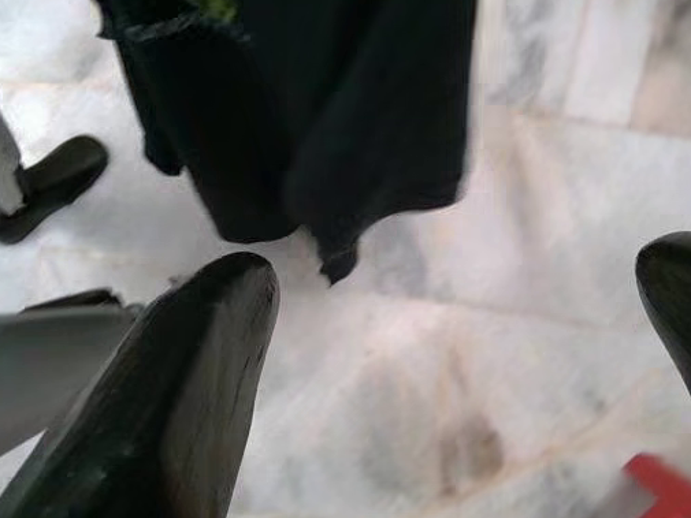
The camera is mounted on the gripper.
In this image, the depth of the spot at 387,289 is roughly 78 cm.
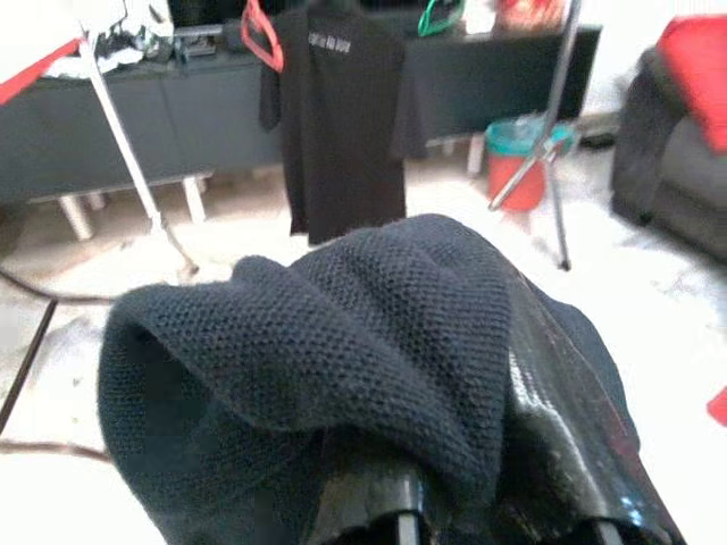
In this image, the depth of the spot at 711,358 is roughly 104 cm.
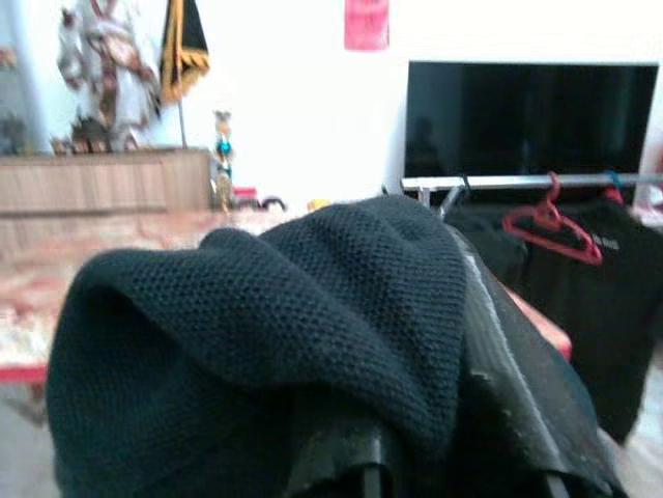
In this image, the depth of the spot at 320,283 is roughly 6 cm.
